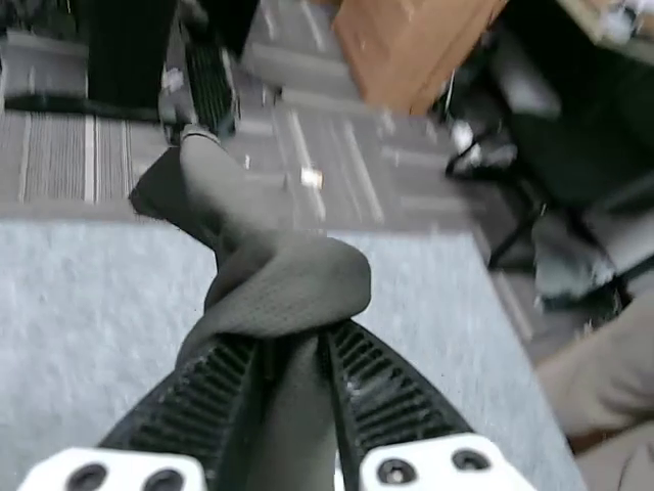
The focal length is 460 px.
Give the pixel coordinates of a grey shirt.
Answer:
[277,277]

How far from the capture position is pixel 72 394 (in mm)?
355

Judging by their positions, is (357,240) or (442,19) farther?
(442,19)

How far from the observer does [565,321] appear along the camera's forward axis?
150.0 centimetres

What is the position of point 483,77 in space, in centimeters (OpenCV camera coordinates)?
(76.8, -74.0, 213.1)

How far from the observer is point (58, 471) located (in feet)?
0.23

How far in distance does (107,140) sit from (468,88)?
5.244ft

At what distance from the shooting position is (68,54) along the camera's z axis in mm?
1364

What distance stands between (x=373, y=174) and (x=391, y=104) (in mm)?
433

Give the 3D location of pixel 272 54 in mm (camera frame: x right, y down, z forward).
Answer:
(-169, -721, 1820)

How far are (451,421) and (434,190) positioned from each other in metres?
1.61

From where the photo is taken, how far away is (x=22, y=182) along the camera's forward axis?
1.08 meters

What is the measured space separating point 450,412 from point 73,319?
0.38 m

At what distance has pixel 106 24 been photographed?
106.1cm

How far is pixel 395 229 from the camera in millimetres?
1456

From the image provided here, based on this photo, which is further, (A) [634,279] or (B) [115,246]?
(A) [634,279]

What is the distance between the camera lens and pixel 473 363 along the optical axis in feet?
1.51

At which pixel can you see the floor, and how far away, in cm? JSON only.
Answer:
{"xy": [308, 134], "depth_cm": 160.2}

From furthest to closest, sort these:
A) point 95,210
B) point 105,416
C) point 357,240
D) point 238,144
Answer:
point 238,144
point 95,210
point 357,240
point 105,416
